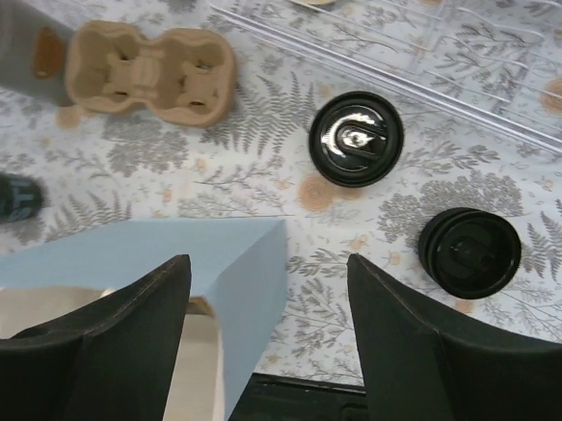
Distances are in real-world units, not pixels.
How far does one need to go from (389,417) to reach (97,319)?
3.01 inches

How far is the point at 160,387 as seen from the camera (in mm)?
109

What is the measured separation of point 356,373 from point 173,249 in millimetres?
290

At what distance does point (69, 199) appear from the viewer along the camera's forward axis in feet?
1.745

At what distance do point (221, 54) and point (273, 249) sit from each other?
9.00 inches

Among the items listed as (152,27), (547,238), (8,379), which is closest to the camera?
(8,379)

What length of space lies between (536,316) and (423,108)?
10.40 inches

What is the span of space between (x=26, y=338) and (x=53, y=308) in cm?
18.1

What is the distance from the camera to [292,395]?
1.573 ft

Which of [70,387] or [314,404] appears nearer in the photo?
[70,387]

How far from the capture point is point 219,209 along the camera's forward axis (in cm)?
48.9

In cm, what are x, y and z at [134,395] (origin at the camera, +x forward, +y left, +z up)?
(9.0, 3.6, -4.5)

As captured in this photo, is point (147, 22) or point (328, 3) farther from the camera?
point (147, 22)

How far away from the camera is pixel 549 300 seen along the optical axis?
41.8 cm

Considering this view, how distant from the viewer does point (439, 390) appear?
69 millimetres

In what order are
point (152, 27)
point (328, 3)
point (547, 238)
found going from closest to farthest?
1. point (547, 238)
2. point (328, 3)
3. point (152, 27)

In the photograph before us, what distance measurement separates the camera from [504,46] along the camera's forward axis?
1.367 ft

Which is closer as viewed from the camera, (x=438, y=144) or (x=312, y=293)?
(x=438, y=144)

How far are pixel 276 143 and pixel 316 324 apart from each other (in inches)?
9.07

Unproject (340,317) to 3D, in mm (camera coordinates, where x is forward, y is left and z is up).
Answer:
(464, -73, -131)

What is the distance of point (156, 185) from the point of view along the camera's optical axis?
504 mm

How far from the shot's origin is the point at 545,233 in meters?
0.417

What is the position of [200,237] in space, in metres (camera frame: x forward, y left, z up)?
(0.359, 0.076, -0.026)
